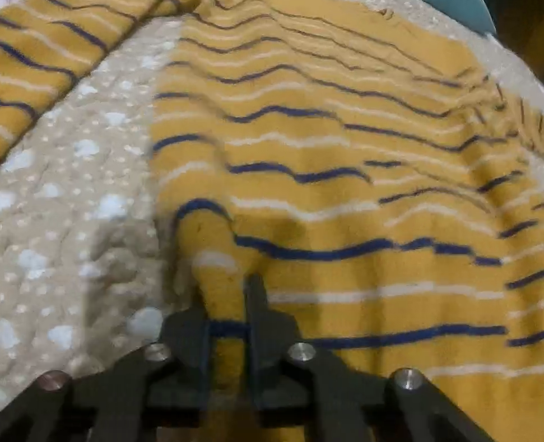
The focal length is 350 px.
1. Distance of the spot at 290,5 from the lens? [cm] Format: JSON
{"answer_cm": 31.4}
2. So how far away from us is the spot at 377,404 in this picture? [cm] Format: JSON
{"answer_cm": 7.1}
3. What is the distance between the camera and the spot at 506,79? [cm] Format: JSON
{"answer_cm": 46.8}
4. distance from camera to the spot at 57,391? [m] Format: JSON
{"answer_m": 0.059}
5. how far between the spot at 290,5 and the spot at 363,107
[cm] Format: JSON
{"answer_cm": 16.6}
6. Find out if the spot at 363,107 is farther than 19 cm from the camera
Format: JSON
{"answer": true}
